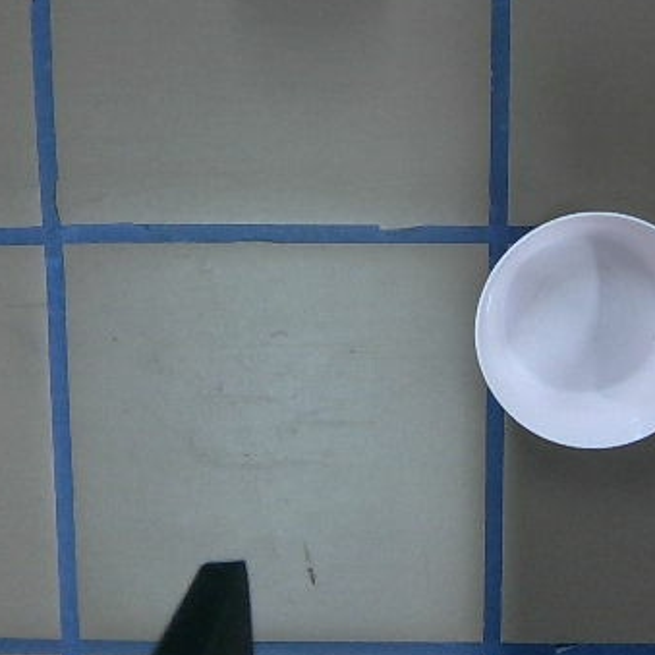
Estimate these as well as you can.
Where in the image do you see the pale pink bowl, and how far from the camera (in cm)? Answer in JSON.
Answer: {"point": [598, 329], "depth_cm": 49.0}
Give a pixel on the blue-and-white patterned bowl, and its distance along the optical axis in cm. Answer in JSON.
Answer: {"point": null, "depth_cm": null}
